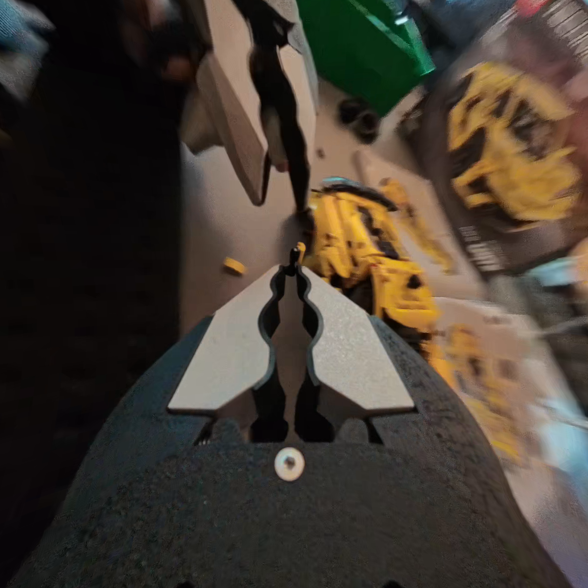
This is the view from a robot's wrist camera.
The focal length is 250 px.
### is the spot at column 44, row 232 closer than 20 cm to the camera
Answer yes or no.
yes

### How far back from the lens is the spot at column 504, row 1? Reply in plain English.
I'd estimate 80.5 cm.

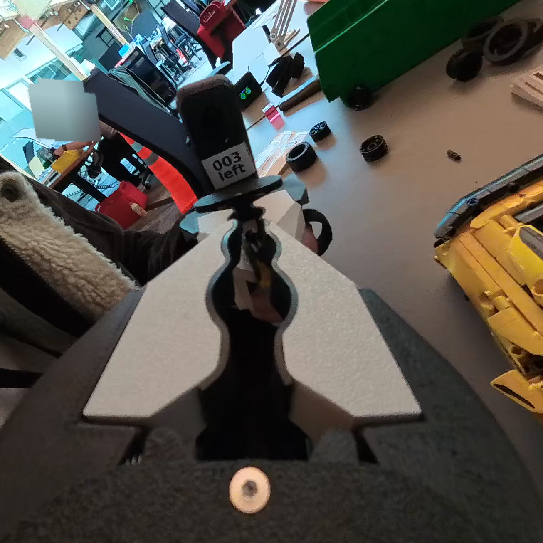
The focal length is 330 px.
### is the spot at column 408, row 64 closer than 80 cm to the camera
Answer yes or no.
yes

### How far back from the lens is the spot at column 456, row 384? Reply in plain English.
I'd estimate 7.2 cm.

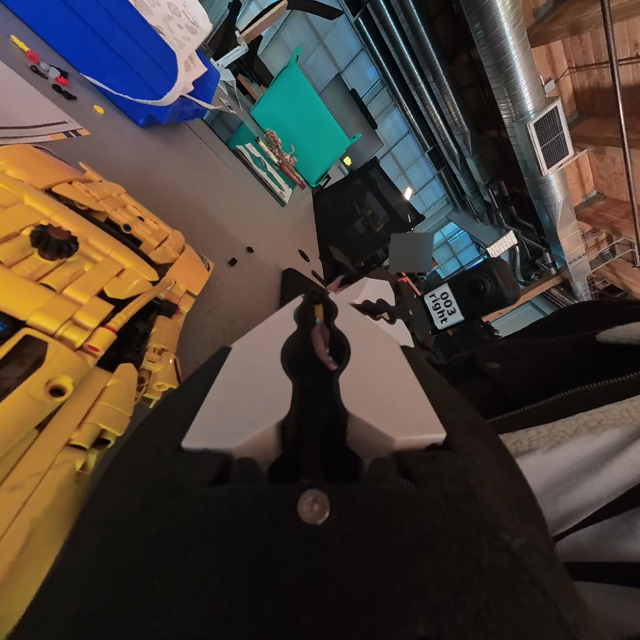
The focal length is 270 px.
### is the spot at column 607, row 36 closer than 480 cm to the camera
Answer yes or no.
yes

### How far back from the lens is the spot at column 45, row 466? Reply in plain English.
I'd estimate 8.7 cm.

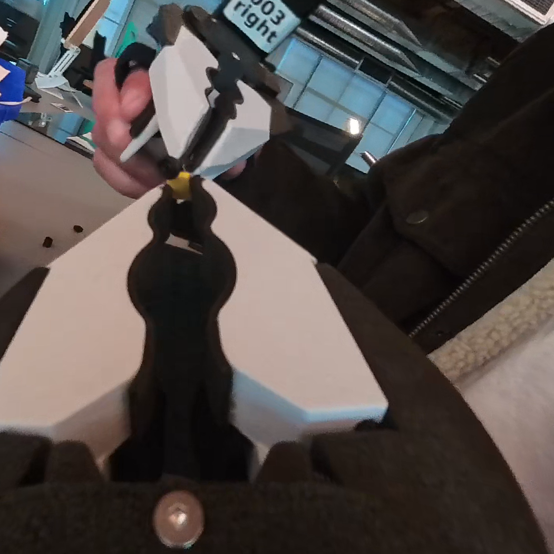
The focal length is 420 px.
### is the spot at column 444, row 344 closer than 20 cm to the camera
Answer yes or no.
no

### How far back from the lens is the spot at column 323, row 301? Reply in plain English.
I'd estimate 9.1 cm.

